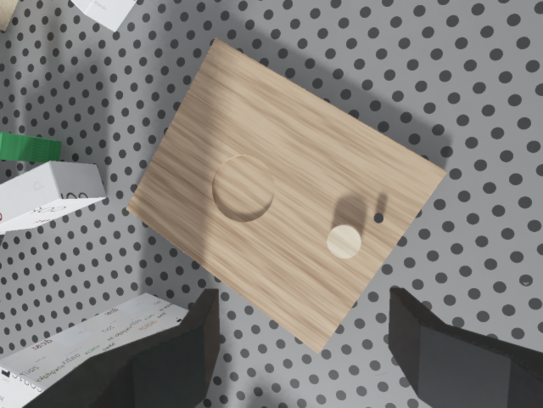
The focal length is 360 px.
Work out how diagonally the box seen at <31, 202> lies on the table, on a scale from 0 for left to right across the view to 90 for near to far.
approx. 19 deg
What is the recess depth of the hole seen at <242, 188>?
approx. 0.3 cm
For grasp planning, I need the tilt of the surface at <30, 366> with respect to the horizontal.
approx. 90 deg
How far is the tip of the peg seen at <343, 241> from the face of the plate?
approx. 1.0 cm
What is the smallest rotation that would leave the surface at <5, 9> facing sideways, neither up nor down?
approx. 0 deg
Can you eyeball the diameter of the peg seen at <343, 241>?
approx. 2.0 cm
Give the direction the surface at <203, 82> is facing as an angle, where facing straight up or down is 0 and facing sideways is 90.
approx. 0 deg
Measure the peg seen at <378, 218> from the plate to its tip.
approx. 0.6 cm
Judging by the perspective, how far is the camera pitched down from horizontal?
approx. 74 deg
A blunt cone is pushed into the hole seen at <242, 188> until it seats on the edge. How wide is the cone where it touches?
approx. 4.6 cm
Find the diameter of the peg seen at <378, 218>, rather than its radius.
approx. 0.6 cm
